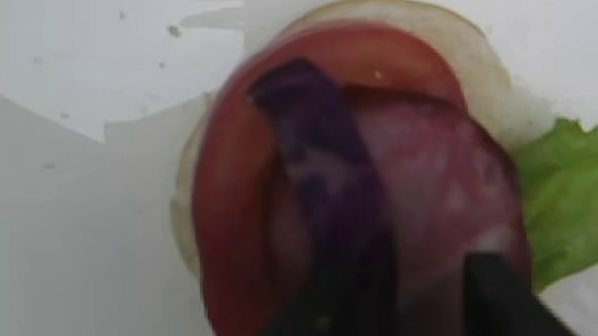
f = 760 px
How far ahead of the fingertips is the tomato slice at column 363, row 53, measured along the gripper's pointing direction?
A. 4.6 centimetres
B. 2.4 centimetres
A.

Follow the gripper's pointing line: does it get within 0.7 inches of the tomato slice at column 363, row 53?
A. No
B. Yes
A.

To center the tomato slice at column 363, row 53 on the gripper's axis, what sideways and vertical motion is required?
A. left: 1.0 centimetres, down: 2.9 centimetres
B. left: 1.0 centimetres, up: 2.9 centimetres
B.

